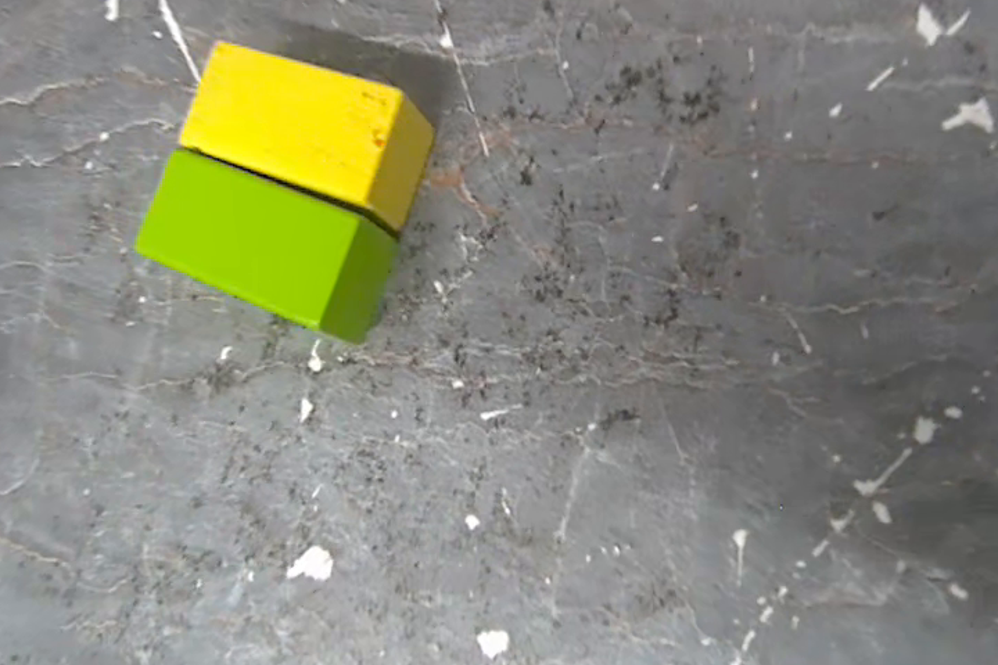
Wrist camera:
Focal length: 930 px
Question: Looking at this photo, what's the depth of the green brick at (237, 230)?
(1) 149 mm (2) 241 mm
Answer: 2

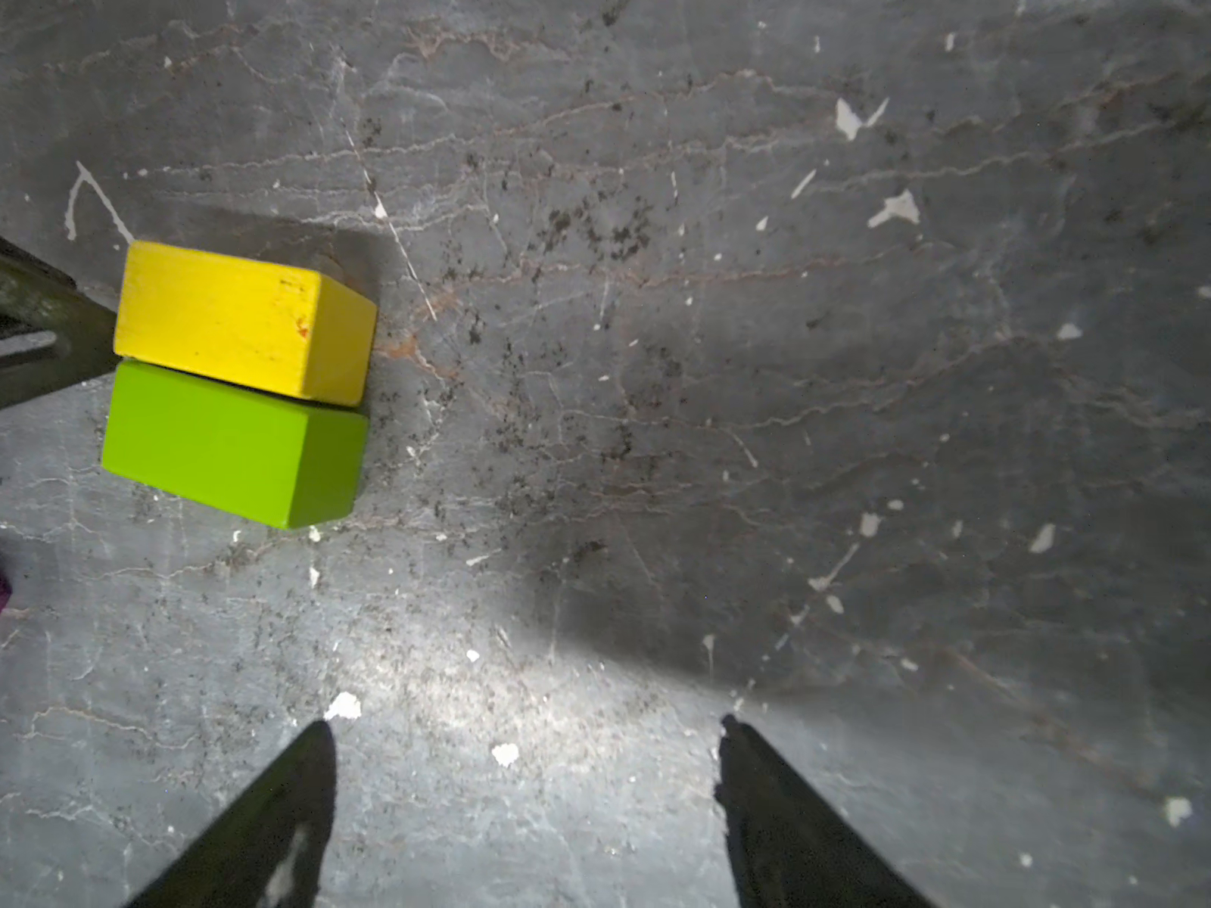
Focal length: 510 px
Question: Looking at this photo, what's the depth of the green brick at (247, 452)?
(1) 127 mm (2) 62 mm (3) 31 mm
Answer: 1

